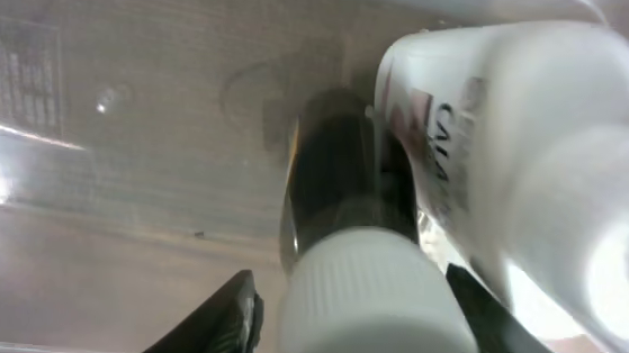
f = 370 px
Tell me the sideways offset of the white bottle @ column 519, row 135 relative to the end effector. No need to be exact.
Right: 4 centimeters.
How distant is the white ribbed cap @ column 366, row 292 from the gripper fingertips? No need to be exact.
Approximately 4 centimeters.
